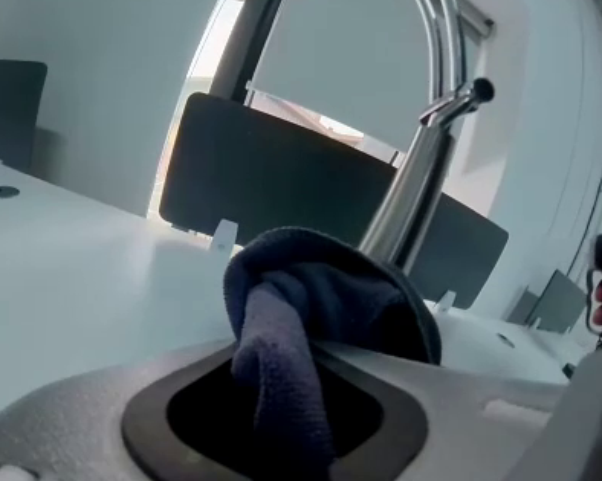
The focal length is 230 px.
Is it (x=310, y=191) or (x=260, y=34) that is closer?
(x=310, y=191)

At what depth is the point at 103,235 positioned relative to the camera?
0.281 meters

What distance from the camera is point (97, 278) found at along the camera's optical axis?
20.7cm

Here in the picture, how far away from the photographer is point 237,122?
337mm

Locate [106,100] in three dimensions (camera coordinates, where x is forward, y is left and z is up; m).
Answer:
(0.404, 0.490, 0.357)

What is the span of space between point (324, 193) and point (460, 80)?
32.4cm

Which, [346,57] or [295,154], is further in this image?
[346,57]

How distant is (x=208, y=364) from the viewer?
0.260 ft

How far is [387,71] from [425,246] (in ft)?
1.725

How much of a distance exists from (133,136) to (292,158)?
1.394 feet

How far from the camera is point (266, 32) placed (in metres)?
0.512

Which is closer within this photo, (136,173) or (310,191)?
(310,191)

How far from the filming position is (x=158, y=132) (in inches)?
18.28

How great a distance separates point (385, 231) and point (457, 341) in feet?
1.604

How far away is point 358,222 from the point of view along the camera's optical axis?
42.9cm

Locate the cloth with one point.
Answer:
(315, 312)

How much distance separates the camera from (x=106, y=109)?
411 mm

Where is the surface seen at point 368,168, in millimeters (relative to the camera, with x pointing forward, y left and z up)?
(398, -124, 128)
